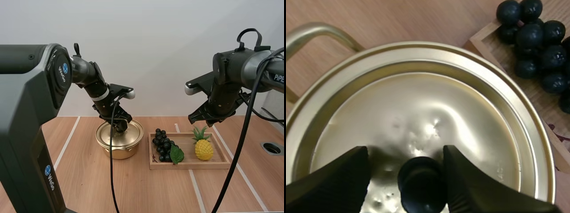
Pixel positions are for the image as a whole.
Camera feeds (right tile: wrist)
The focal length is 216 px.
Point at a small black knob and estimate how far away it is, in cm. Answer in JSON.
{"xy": [421, 188], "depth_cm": 10.5}
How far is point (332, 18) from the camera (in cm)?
20.4
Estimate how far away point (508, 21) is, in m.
0.183
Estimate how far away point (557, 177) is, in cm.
21.8
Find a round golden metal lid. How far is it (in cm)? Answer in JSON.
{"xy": [415, 105], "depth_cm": 13.2}
